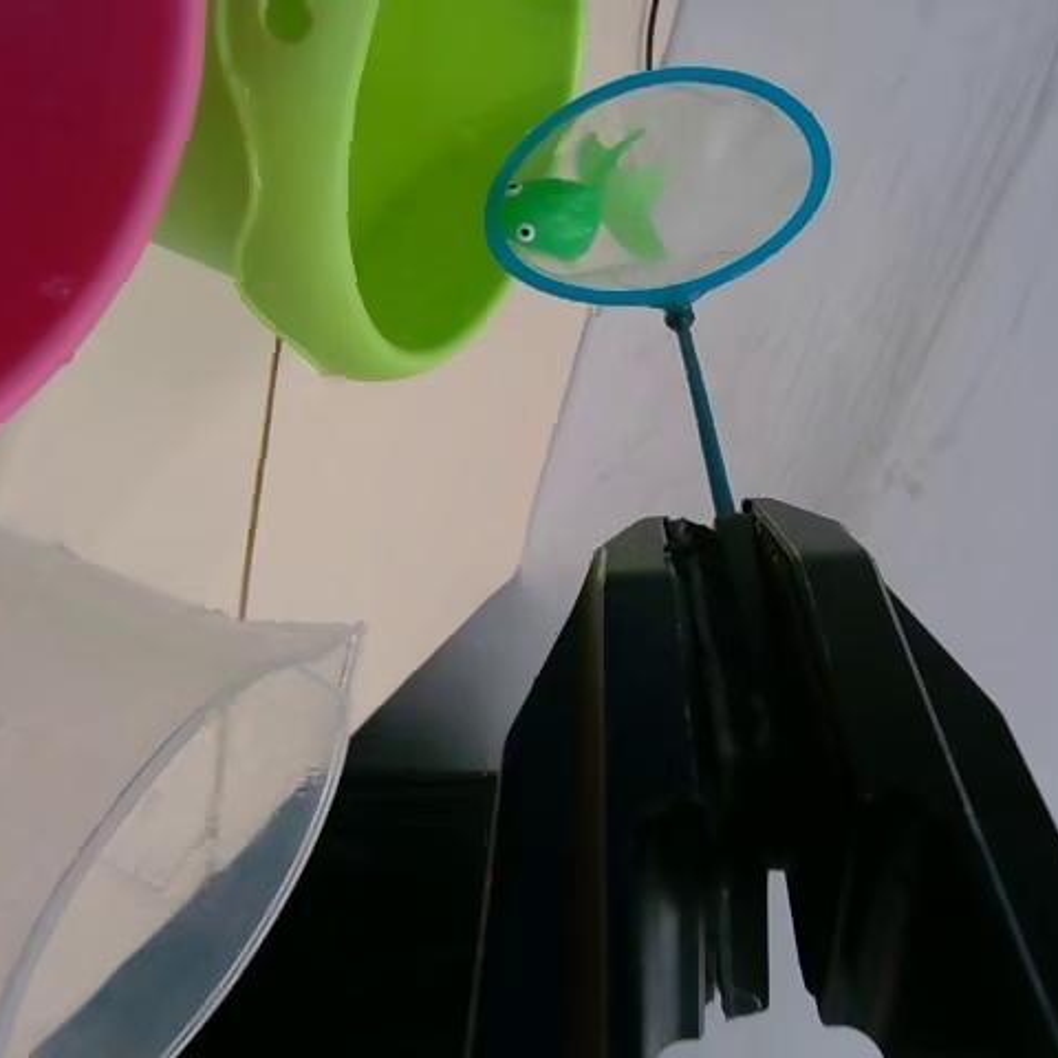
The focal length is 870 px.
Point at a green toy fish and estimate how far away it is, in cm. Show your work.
Pixel: (552, 214)
Opposite edges: (505, 198), (659, 193)
Span in the image = sqrt((659 - 505)^2 + (198 - 193)^2) = 154 px
Real span ≈ 3.5 cm
Distance from the camera = focal length * real span / span in the image = 870 * 3.5 / 154 = 19.8 cm
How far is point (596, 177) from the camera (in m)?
0.196
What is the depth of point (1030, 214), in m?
0.576
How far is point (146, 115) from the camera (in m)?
0.116
